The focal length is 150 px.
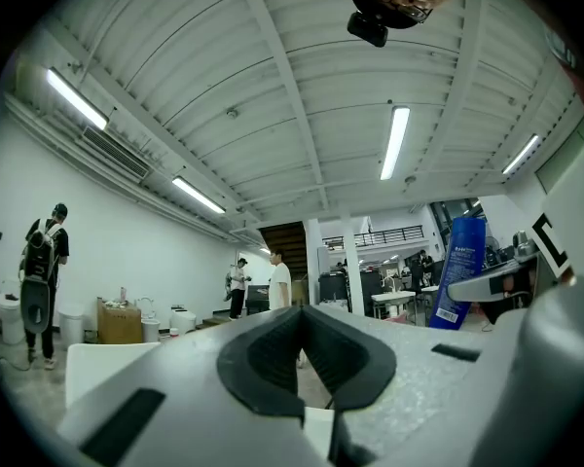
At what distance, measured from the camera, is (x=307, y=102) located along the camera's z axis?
1.312 m

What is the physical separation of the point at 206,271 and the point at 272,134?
12.524 ft

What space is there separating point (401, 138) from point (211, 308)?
541.0 cm

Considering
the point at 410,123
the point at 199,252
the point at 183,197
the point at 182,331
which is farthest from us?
the point at 199,252

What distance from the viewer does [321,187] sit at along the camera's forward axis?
2516 mm

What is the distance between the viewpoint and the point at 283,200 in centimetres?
325.5

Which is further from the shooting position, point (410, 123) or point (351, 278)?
point (351, 278)

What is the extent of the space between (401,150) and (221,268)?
527.4cm

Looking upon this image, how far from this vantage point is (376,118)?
1403 mm

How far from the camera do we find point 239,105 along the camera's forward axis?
1.306 m

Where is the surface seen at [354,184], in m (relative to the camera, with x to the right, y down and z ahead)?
(1.246, -0.984, 2.706)

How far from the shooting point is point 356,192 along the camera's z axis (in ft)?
9.696

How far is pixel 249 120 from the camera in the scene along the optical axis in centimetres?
150.1

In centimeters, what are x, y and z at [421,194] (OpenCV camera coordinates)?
(304.7, -93.2, 270.0)

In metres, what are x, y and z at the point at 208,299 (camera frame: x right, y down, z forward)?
(-2.353, 1.851, 3.657)

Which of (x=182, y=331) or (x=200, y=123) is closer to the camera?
(x=200, y=123)

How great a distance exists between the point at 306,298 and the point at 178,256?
3154 mm

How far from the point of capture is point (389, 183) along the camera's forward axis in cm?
261.8

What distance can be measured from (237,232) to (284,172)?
8.372 feet

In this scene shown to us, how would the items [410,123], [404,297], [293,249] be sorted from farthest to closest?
[293,249] > [404,297] > [410,123]

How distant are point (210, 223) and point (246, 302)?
259.7cm

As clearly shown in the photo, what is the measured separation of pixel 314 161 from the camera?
1.954m

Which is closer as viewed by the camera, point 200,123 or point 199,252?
point 200,123
